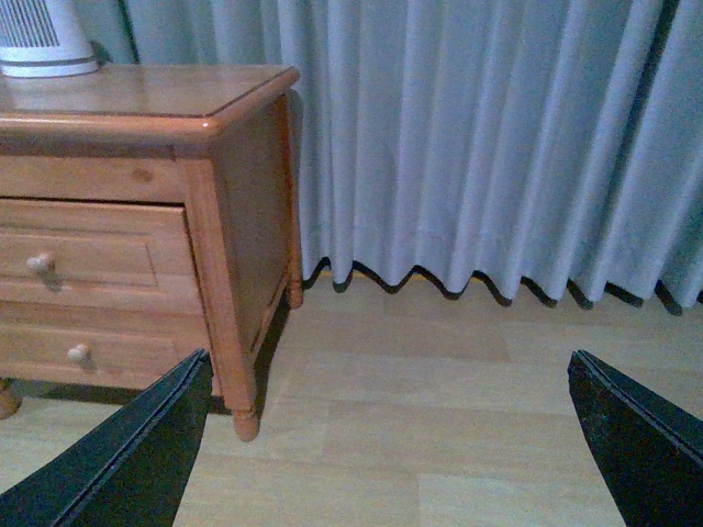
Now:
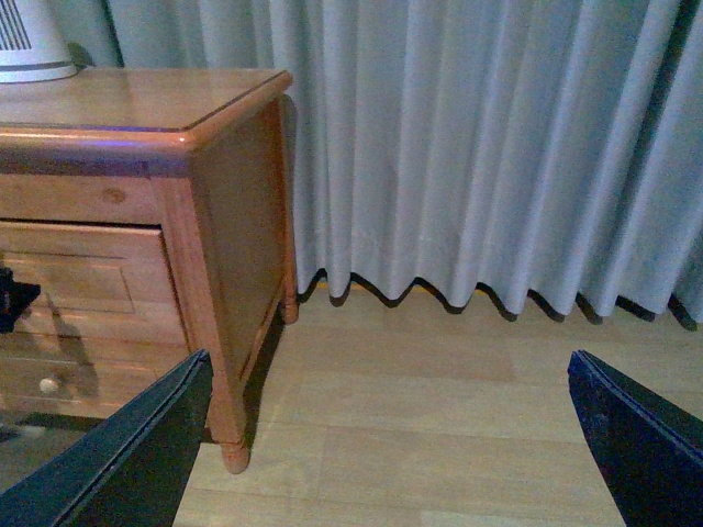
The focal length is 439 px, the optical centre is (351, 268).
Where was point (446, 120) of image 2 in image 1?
[446, 118]
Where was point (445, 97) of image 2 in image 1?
[445, 95]
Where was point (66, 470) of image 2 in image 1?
on the gripper
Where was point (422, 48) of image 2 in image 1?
[422, 47]
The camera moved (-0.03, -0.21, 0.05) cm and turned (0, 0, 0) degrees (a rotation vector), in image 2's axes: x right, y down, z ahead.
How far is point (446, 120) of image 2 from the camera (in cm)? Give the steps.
Match in image 1: (446, 118)
Lens distortion: small
With the camera's turn undone = (446, 118) rotated by (0, 0, 0) degrees = (446, 118)
Disparity in y = 118 - 120 = -2 px, too small to triangulate
Estimated depth ≈ 81.2 cm
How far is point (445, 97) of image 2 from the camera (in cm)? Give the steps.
Match in image 1: (445, 95)
Lens distortion: small
With the camera's turn undone = (445, 95) rotated by (0, 0, 0) degrees = (445, 95)
Disparity in y = 95 - 97 = -2 px, too small to triangulate
Estimated depth ≈ 78.6 cm
